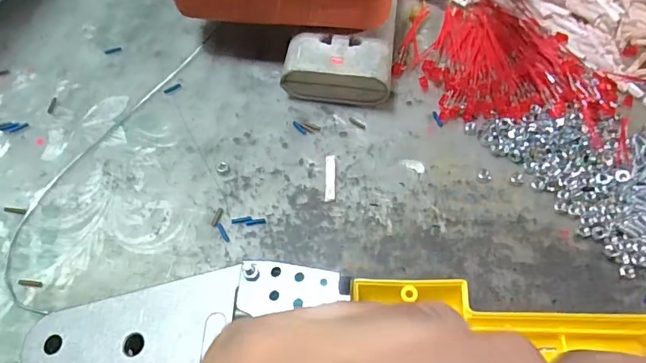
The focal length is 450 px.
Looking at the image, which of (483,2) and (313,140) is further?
(483,2)

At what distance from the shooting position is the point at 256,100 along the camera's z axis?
0.907 ft

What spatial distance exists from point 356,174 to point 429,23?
0.131 metres

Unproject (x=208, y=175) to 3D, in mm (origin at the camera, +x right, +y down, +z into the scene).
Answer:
(-64, -3, 251)

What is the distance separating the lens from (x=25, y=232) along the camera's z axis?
0.231 meters

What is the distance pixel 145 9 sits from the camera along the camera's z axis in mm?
310

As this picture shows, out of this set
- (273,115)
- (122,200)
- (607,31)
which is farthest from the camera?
(607,31)

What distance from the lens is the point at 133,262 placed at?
227 millimetres

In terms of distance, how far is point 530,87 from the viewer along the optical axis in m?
0.274

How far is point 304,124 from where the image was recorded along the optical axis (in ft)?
0.881

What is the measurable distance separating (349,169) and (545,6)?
187 mm

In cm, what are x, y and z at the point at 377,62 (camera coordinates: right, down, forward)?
(3.1, -6.7, 25.7)

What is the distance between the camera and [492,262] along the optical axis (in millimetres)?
230

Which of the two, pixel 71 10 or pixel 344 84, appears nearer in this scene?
pixel 344 84

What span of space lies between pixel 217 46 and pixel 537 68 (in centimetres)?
20.3

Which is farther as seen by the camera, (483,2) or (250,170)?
(483,2)

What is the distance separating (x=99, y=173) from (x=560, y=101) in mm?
269

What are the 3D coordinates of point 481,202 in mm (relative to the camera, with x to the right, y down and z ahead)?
(87, 11, 247)

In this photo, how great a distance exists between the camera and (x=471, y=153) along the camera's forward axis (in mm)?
263

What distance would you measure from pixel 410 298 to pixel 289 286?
0.052 m

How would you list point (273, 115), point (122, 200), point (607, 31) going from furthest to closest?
point (607, 31)
point (273, 115)
point (122, 200)

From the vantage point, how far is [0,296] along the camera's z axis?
0.215 meters

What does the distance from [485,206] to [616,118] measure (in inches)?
4.15
